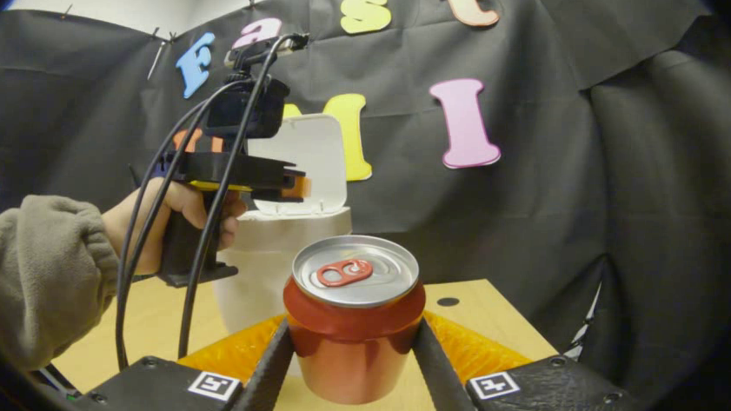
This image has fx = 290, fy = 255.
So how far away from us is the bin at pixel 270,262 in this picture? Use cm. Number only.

32.4

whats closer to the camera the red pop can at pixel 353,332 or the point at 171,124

red pop can at pixel 353,332

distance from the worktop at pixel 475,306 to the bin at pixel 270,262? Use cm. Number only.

50.5

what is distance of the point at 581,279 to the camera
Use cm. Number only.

65.1

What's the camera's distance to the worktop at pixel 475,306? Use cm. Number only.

59.2

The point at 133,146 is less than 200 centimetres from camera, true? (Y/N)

Y.

